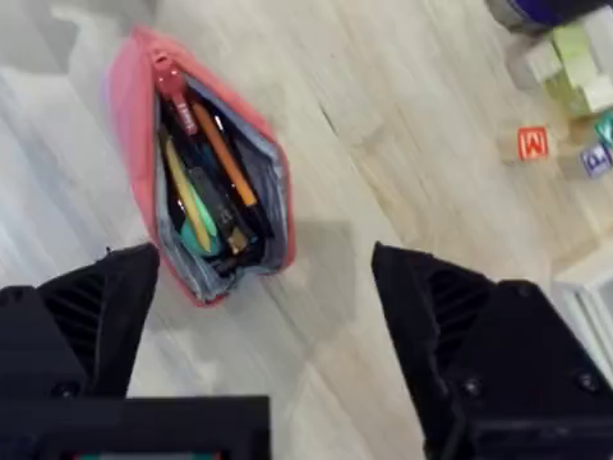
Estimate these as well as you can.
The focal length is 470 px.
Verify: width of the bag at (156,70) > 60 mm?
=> Yes.
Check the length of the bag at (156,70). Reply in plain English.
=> Tip to tip, the bag at (156,70) measures about 207 mm.
